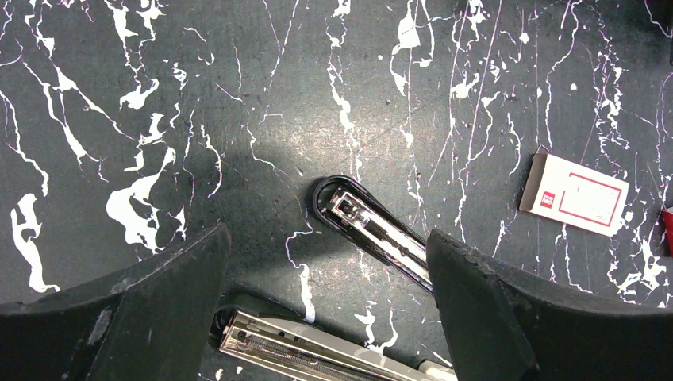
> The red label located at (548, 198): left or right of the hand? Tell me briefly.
The lateral correction needed for the red label located at (548, 198) is to the right.
